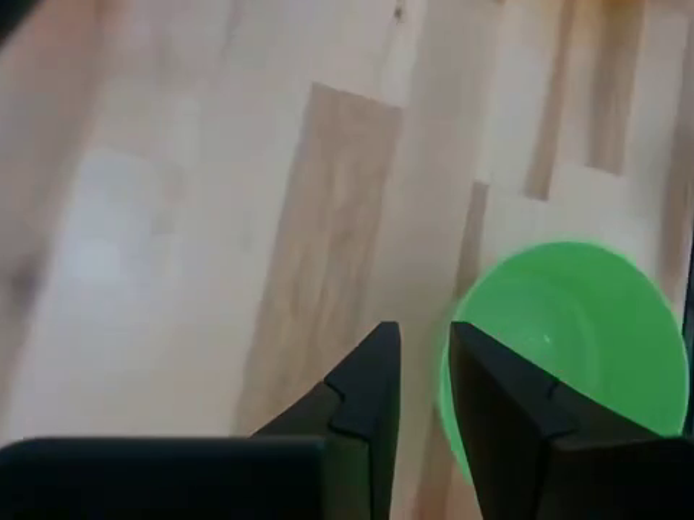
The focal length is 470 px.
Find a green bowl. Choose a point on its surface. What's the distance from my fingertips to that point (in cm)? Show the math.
Where the fingertips would meet: pixel (428, 346), depth ≈ 11.0 cm
Green bowl: pixel (566, 302), depth ≈ 24.2 cm
Forward = object depth - fingertip depth = 24.2 - 11.0 = 13.2 cm
Right of the fingertips ≈ 8.4 cm
Down from the fingertips ≈ 0.0 cm
Straight-line distance = sqrt(forward^2 + right^2 + down^2) = sqrt(13.2^2 + 8.4^2 + 0.0^2) = 15.6 cm
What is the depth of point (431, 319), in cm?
23.8
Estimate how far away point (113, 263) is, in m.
0.204
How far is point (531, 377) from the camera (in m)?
0.076
